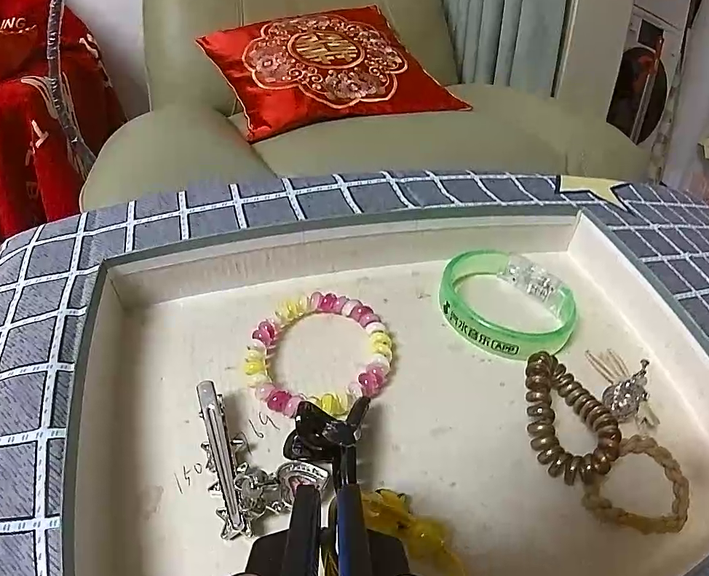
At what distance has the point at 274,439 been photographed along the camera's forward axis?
0.16 meters

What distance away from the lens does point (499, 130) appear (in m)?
0.74

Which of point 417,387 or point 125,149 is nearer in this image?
point 417,387

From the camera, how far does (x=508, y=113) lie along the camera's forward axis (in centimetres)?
82.8

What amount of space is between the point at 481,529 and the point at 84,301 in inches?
9.39

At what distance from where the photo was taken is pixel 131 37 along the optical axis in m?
1.13

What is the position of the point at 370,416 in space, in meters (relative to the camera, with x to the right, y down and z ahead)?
(0.006, 0.051, 0.174)

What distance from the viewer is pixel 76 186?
0.61 m

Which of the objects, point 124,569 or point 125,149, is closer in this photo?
point 124,569

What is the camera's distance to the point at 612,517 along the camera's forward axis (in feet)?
0.46

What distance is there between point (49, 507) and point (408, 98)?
2.661 feet

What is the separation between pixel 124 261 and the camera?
20.5 centimetres

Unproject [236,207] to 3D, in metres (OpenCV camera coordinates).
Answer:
(-0.083, -0.060, 0.313)

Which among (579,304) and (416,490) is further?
(579,304)

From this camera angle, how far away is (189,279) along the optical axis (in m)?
0.22

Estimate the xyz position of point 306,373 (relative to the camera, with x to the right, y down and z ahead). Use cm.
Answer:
(-2.1, 3.7, 18.9)

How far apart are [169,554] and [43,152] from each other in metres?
0.68

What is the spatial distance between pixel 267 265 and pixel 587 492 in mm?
186

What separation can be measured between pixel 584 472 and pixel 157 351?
0.20 meters

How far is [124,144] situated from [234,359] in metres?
0.53

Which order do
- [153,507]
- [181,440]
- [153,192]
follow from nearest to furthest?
1. [153,507]
2. [181,440]
3. [153,192]

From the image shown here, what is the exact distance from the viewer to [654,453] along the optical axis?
0.539ft

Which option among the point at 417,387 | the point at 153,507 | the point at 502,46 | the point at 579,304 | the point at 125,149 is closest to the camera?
the point at 153,507
